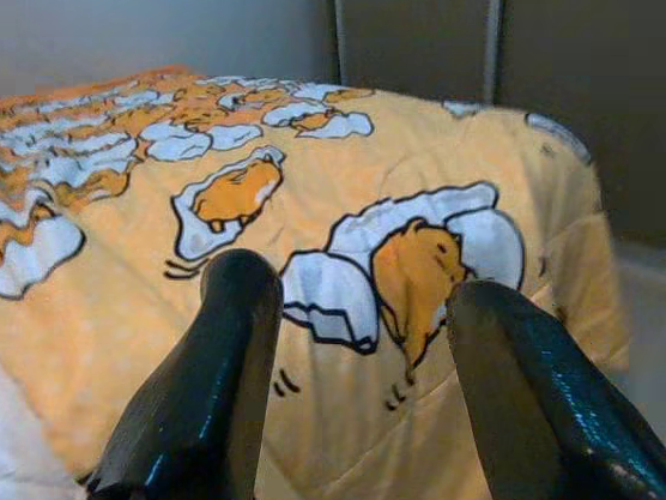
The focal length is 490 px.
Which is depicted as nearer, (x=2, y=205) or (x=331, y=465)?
(x=331, y=465)

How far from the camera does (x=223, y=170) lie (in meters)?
0.646

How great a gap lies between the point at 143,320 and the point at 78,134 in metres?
0.677

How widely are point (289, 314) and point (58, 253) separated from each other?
219mm

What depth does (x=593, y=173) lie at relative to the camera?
0.721 meters

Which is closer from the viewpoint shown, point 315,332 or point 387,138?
point 315,332

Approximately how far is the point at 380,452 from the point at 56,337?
0.990ft

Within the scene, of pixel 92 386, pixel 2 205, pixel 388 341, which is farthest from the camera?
pixel 2 205

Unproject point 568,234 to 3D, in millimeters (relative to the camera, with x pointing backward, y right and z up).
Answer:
(-680, 326, 21)

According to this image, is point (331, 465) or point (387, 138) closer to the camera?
point (331, 465)

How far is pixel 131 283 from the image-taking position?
1.370 ft

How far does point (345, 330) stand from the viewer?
1.441 ft

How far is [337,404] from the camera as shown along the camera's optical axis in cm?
42.6

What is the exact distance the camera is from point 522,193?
582 millimetres

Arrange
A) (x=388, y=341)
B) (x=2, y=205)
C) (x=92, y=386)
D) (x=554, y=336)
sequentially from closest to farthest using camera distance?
(x=554, y=336), (x=92, y=386), (x=388, y=341), (x=2, y=205)

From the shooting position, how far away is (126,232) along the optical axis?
512mm

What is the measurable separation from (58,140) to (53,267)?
0.575 meters

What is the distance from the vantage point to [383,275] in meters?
0.476

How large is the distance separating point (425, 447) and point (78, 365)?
1.111ft

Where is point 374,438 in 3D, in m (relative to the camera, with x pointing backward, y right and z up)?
(-0.458, 0.038, -0.177)

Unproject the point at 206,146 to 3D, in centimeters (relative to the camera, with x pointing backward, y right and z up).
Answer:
(-75.3, -19.7, 15.9)

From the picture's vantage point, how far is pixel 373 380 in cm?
44.8

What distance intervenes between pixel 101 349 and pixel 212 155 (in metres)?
0.413
